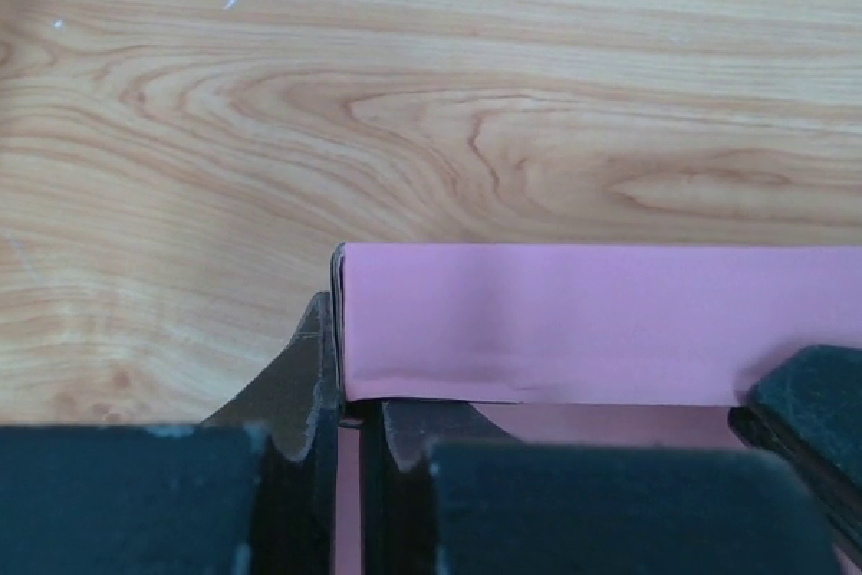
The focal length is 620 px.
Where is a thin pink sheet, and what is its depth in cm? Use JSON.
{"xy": [479, 322], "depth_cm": 8.9}
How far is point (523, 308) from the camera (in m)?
0.089
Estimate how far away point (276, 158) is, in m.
0.197
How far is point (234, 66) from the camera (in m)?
0.205
